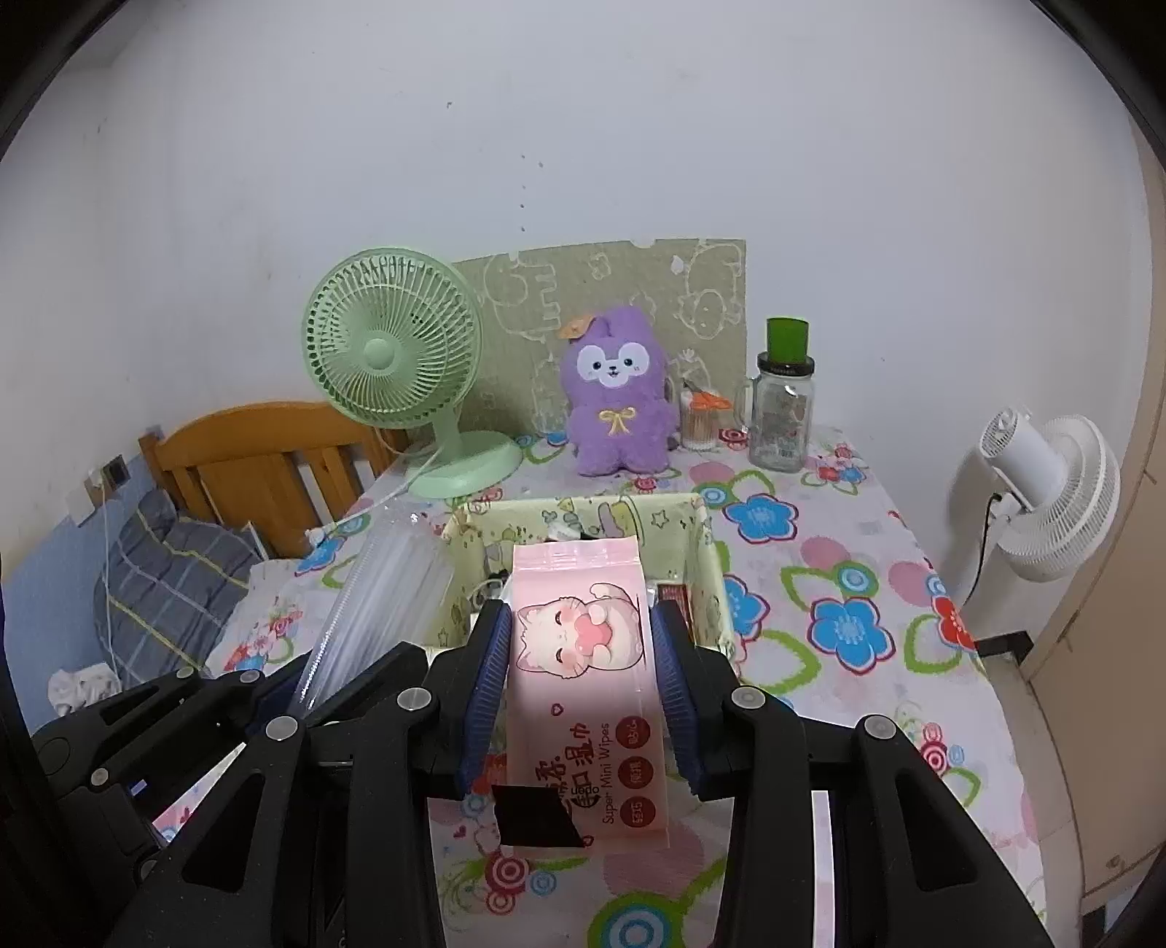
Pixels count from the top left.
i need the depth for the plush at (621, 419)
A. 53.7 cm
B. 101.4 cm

A

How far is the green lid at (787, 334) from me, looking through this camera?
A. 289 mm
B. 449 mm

B

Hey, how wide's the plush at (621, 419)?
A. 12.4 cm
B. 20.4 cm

A

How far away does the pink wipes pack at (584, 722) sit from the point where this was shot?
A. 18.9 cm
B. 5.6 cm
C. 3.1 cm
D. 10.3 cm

D

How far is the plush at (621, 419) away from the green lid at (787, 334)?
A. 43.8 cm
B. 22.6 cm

B

